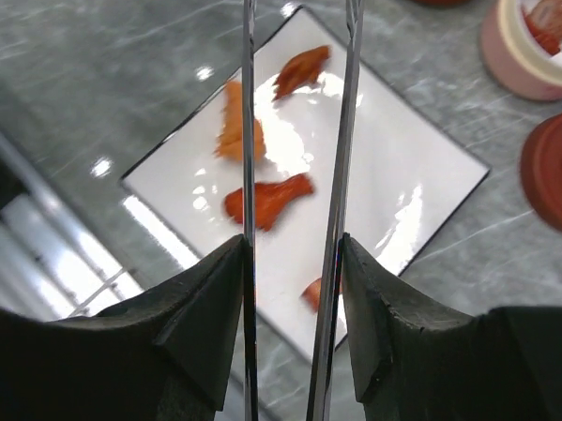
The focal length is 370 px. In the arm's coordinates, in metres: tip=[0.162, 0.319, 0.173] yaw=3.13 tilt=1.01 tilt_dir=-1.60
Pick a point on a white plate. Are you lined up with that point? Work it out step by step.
White plate: at (412, 175)
Going straight down, the gripper lands at: (295, 248)
Gap right in the picture ≈ 0.098 m
Gap up in the picture ≈ 0.061 m
Picture right, in the arm's axes = (cos(yaw), sin(yaw)) = (cos(3.13), sin(3.13)) = (-1.000, 0.012)
Picture up, in the arm's axes = (-sin(yaw), cos(yaw)) = (-0.012, -1.000)
Move = gap right × picture right + gap up × picture up = 0.098 × (-1.000, 0.012) + 0.061 × (-0.012, -1.000) = (-0.099, -0.060) m
Goal = tip + move = (0.162, 0.319) + (-0.099, -0.060) = (0.063, 0.259) m
Distance to move = √((-0.099)² + (-0.060)²) = 0.116 m
Lined up (within 0.02 m)? 0.116 ≥ 0.02, so no
